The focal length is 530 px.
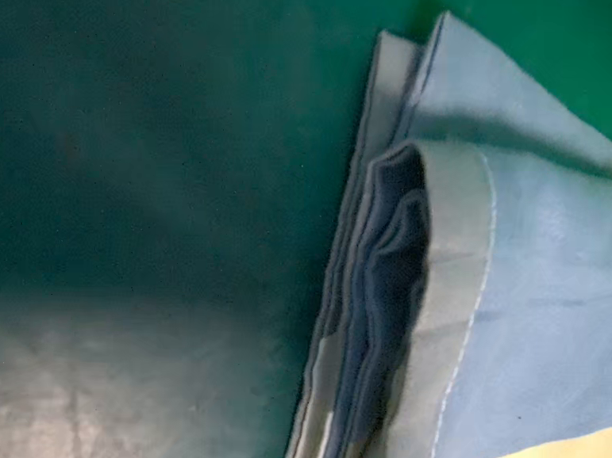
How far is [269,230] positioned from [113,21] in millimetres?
47

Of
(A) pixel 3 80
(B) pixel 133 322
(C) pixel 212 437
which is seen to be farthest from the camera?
(C) pixel 212 437

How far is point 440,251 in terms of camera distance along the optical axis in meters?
0.107

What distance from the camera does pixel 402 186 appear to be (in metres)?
0.117

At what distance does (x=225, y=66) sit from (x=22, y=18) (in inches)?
1.29

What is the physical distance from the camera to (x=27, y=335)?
8.1cm

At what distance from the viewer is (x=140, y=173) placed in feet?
0.287

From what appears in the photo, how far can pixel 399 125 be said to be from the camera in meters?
0.121

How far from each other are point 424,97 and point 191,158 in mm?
55

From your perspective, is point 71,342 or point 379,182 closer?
point 71,342

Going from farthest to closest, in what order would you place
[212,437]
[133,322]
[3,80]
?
[212,437]
[133,322]
[3,80]

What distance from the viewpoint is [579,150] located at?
0.177 m

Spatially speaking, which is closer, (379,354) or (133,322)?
(133,322)

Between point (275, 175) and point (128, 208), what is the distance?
1.23 inches

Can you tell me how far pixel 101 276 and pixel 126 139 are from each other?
0.022 meters

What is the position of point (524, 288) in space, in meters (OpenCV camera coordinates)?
(0.058, 0.016, 0.150)

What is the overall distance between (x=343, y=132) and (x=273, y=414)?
0.064 metres

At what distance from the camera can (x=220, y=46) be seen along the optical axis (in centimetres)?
9.2

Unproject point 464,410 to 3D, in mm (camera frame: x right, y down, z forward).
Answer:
(44, 49, 151)

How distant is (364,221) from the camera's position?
0.382ft

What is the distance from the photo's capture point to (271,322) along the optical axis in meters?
0.117

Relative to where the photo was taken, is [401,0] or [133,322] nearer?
[133,322]

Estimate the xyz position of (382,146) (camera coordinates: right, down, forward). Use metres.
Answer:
(0.016, -0.016, 0.120)
